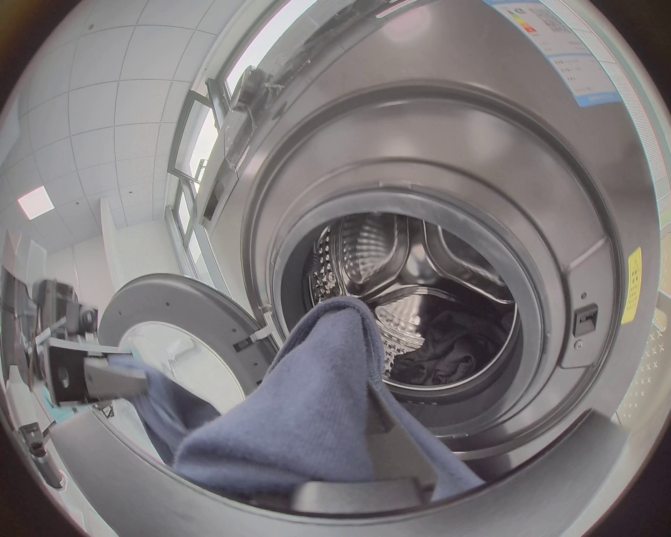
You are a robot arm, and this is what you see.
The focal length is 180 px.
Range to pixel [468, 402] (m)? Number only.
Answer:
0.16
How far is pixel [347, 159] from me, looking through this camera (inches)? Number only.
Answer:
5
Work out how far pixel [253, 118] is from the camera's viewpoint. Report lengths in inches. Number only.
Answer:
6
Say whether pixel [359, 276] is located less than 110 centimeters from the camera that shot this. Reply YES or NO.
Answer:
YES
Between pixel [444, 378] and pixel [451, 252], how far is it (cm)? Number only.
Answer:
25
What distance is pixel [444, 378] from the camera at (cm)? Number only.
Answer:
24
